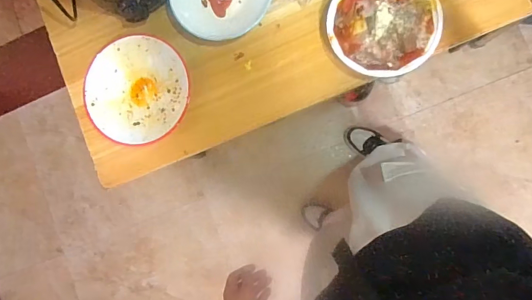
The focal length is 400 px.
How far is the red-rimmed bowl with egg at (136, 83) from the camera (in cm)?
69.8
